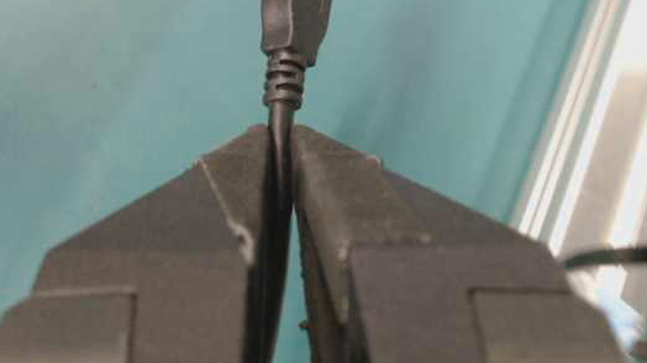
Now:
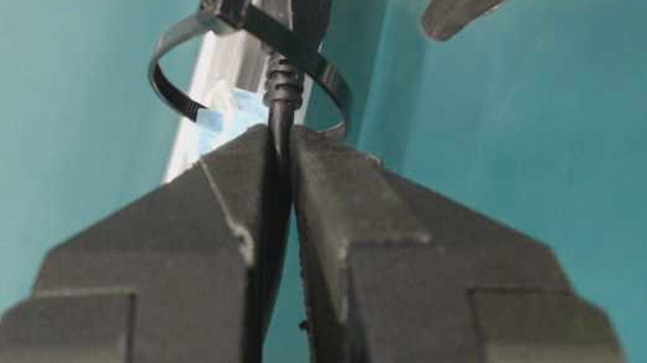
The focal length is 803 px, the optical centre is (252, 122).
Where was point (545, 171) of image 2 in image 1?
out of view
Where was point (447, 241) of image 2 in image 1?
on the gripper
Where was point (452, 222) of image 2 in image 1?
on the gripper
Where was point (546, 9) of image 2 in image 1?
out of view
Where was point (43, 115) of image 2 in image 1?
hidden
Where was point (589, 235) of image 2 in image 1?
out of view
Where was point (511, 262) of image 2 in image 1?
on the gripper
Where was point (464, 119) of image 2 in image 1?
out of view
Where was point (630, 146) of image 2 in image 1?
out of view
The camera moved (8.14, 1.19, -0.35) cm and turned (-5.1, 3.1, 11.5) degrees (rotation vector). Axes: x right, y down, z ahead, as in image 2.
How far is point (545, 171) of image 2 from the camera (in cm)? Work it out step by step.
In image 1: out of view, so can't triangulate
Estimated depth ≈ 24.1 cm
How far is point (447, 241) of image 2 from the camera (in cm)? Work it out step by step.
In image 1: it moves with the camera, so can't triangulate
Estimated depth ≈ 8.4 cm
